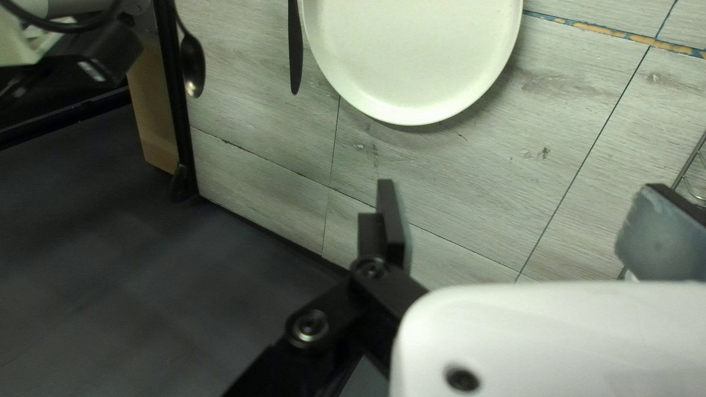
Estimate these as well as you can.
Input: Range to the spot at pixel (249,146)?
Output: 69.3 centimeters.
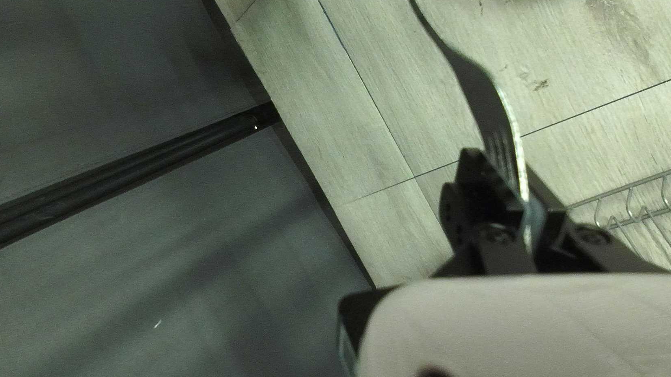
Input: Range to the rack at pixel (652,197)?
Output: 41.1 centimeters.
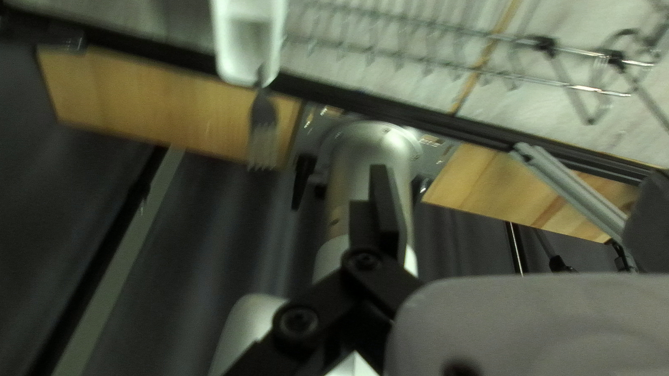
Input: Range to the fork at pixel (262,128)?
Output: 50.9 centimeters.
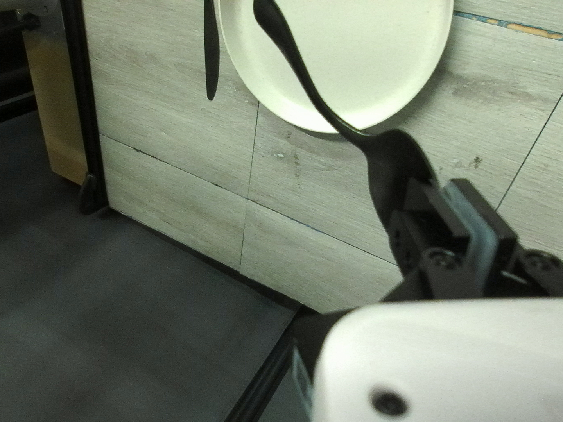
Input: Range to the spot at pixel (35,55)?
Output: 71.2 centimeters.
